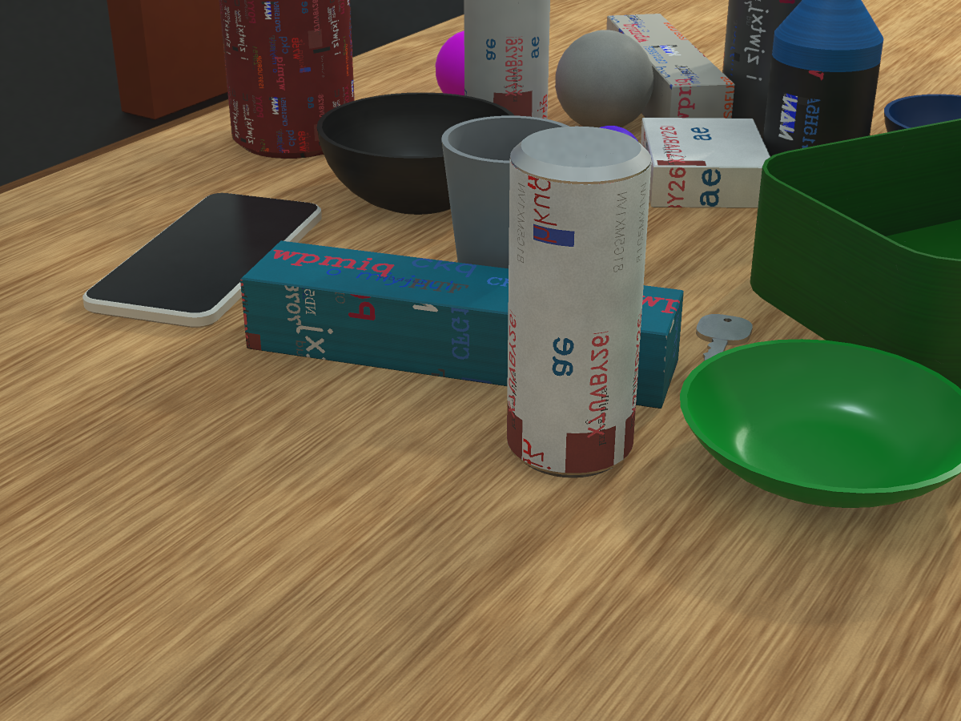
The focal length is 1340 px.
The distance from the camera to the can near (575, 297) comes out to 50 centimeters.
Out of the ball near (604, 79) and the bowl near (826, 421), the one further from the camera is the ball.
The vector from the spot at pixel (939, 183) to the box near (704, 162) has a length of 13 centimeters.
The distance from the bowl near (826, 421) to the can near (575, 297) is 14 centimeters.
